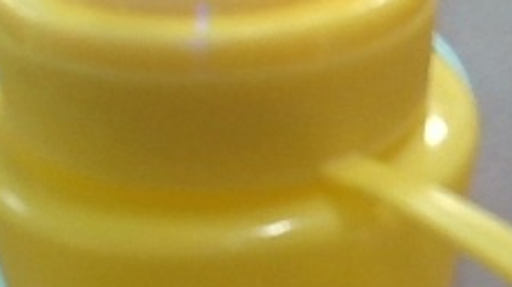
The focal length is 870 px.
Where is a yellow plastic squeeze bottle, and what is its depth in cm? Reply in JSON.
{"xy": [205, 14], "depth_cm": 7.7}
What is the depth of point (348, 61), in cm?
8.0
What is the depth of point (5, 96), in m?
0.082
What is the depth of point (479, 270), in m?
0.252
